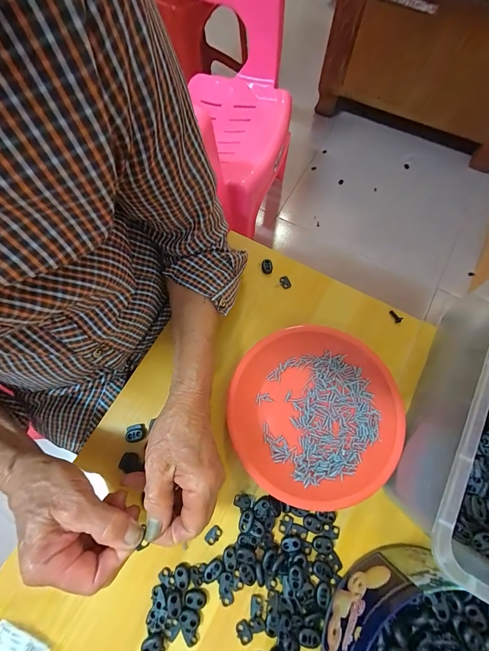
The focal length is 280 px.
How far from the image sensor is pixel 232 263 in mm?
329

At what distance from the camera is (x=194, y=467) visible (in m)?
0.235

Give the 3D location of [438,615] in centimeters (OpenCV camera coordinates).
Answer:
(16.1, 24.1, 23.4)

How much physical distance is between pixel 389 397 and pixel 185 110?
1.114ft

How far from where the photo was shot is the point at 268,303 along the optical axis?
39.7 centimetres

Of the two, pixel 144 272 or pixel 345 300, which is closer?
pixel 144 272

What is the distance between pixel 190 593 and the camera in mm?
285

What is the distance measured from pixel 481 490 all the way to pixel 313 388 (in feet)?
0.611

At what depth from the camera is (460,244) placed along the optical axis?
1.239 m

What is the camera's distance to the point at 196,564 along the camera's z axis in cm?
29.4

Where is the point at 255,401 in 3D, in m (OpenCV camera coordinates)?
(0.013, 0.092, 0.341)

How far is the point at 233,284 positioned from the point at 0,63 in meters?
0.246

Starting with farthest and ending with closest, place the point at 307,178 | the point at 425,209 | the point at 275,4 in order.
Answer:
the point at 425,209, the point at 307,178, the point at 275,4

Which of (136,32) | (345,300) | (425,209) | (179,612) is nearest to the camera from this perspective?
(136,32)

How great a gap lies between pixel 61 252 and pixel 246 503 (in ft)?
0.978

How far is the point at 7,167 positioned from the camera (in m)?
0.135

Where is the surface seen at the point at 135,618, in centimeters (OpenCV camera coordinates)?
(-10.8, 29.2, 27.9)

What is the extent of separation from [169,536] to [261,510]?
106 mm

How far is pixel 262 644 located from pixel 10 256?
0.396 m

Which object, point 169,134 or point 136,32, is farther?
point 169,134

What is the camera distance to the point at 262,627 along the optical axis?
0.901ft

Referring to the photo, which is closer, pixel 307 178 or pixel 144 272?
pixel 144 272

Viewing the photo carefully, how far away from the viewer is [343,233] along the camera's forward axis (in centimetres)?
102.6
